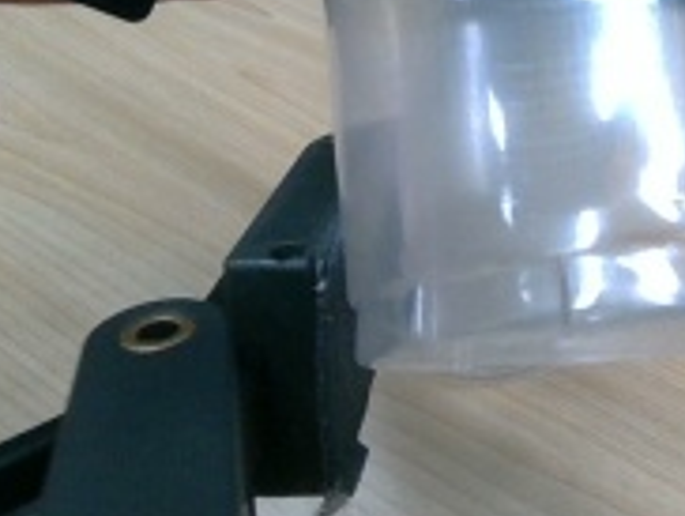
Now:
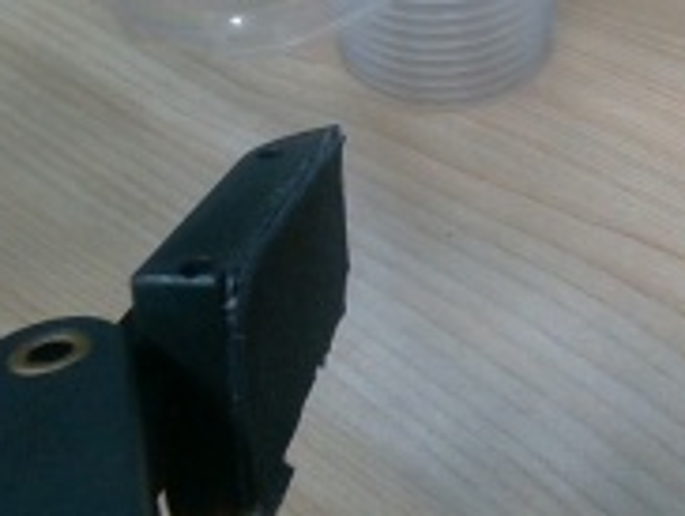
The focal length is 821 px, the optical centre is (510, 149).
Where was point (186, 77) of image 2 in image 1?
hidden
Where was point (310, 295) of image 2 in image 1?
on the gripper
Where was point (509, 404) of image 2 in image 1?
out of view
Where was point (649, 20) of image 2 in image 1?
hidden
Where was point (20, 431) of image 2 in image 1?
on the gripper
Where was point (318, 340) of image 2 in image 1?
on the gripper
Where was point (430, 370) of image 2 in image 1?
out of view
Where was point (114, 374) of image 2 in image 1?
on the gripper
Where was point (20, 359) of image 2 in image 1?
on the gripper
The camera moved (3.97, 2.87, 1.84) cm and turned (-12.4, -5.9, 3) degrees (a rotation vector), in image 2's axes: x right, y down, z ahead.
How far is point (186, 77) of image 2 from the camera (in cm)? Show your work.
Same point in image 1: hidden, so can't triangulate
Depth by eye ≈ 25.7 cm
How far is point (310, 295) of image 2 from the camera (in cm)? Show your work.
Same point in image 1: it moves with the camera, so can't triangulate
Depth by eye ≈ 8.9 cm
